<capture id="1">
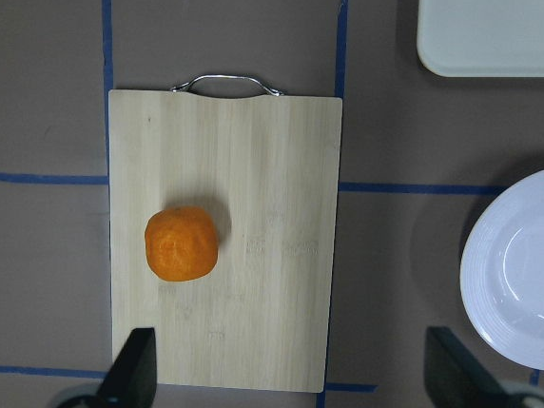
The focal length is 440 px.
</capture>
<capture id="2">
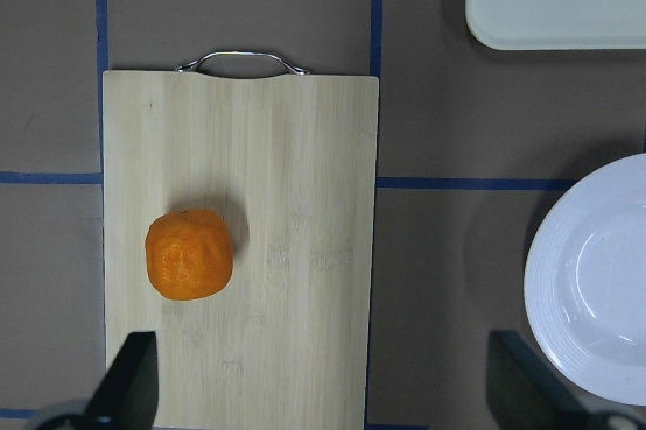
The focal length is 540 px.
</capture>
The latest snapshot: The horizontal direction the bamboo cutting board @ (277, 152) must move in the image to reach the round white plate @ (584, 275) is right.
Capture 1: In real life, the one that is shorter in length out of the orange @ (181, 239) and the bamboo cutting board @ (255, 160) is the orange.
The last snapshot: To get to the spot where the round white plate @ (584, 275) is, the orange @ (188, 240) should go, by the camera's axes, 33.9 centimeters right, 3.9 centimeters down and 5.2 centimeters forward.
